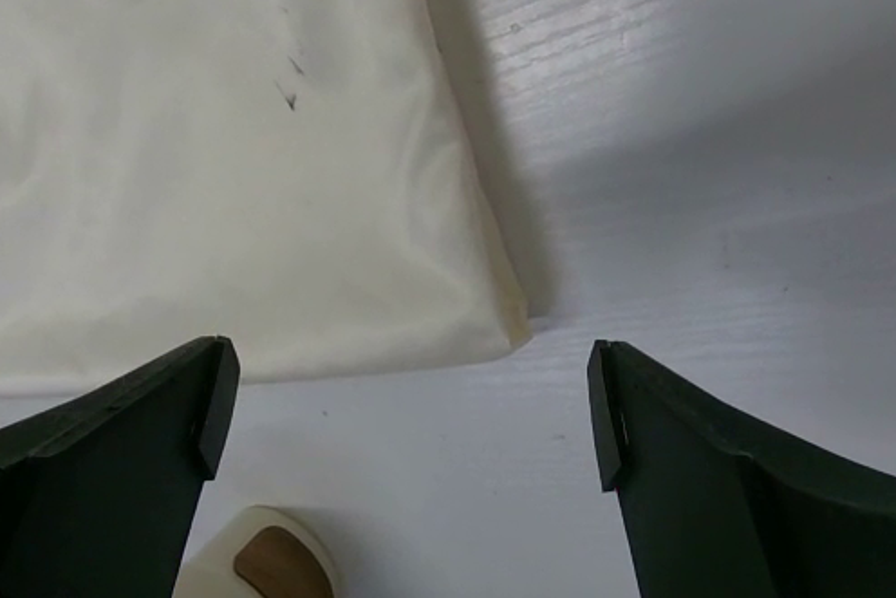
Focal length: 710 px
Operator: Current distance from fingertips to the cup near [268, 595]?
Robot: 192 mm.
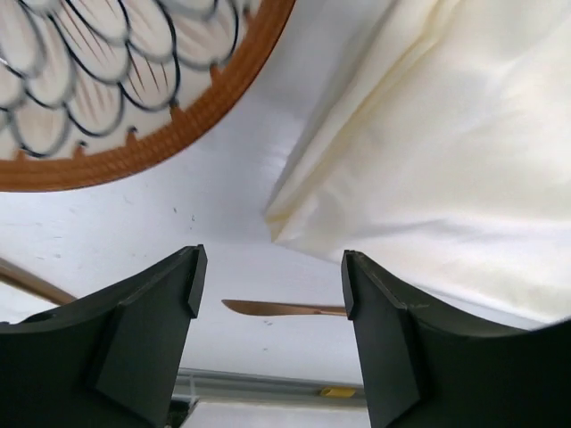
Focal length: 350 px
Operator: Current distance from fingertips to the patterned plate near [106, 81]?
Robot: 95 mm.
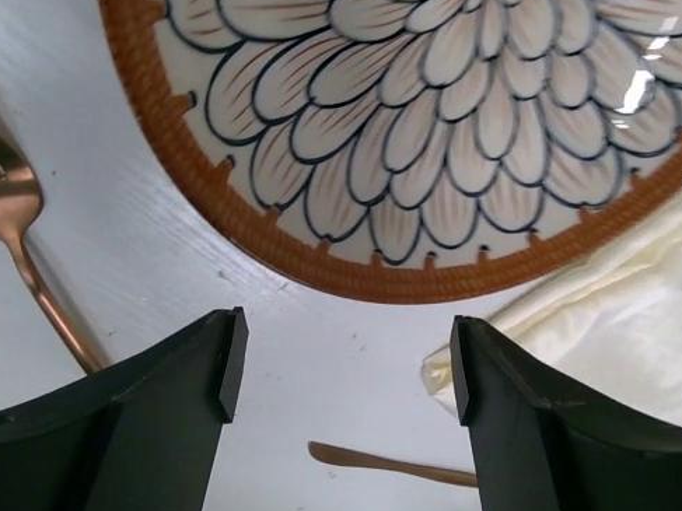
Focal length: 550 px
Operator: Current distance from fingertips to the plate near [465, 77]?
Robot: 87 mm.
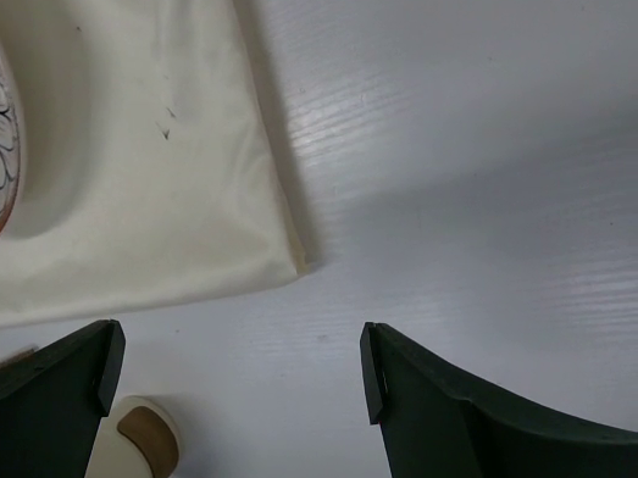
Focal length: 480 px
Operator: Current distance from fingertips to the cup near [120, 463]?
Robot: 194 mm.
